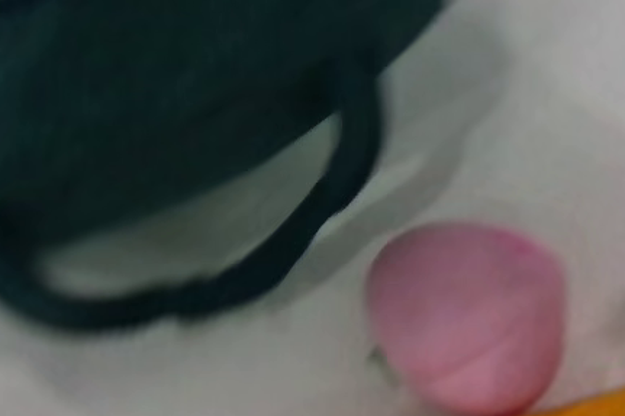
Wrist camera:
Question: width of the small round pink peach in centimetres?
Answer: About 6.3 centimetres

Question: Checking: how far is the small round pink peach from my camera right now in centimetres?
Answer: About 29.1 centimetres

